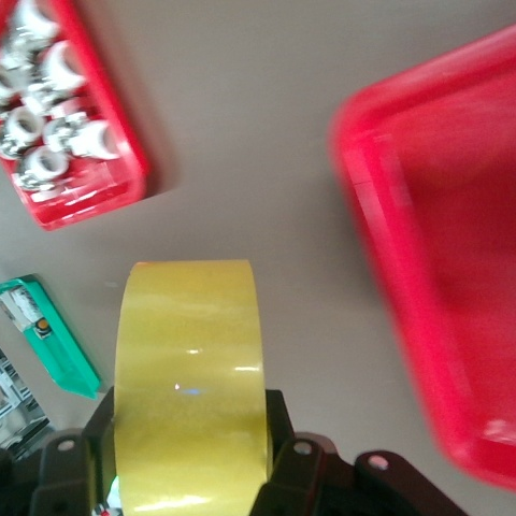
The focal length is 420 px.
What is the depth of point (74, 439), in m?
0.120
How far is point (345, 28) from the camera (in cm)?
27.2
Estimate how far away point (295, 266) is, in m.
0.406
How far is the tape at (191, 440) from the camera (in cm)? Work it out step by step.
Actual span ≈ 4.9 cm
Opposite edges: (115, 391), (264, 387)
Span in pixels = √((264 − 115)² + (391 − 387)²) = 149 px
Depth = focal length × actual span ÷ span in pixels = 420 × 4.9 ÷ 149 = 13.8 cm
